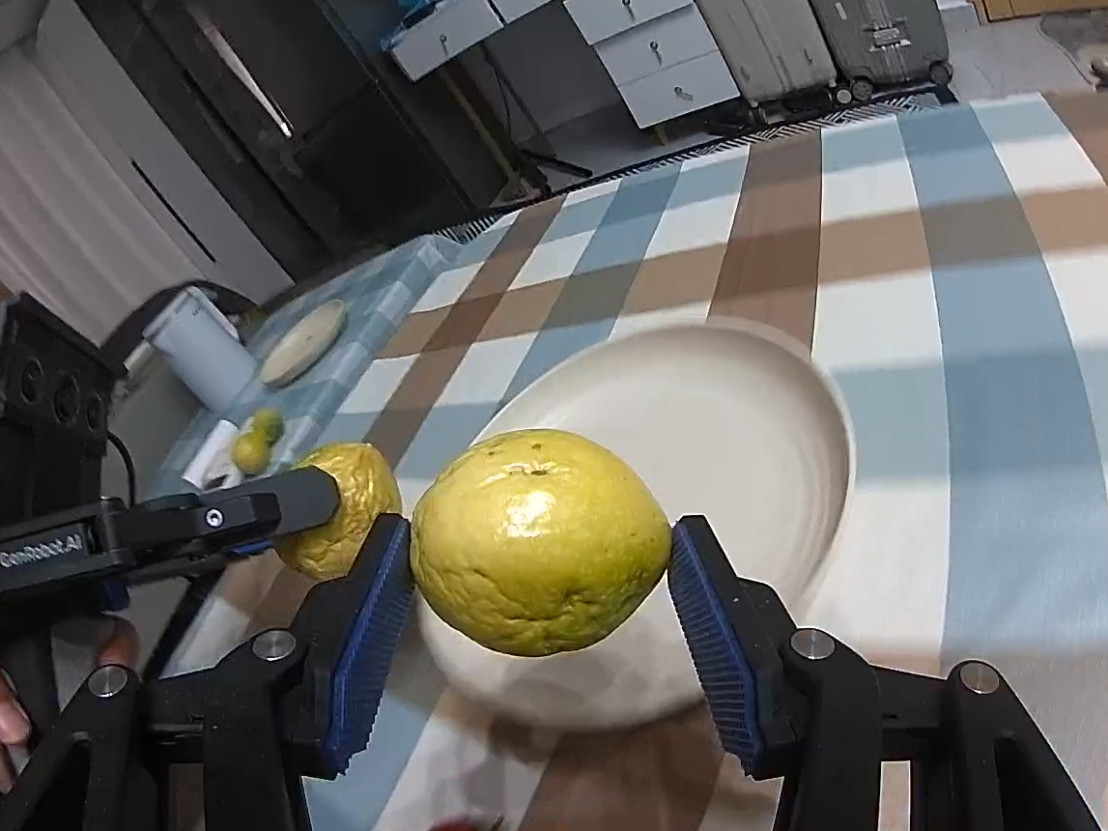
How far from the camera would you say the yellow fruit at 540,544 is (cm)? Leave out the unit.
10.1
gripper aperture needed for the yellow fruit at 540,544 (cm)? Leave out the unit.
4.6
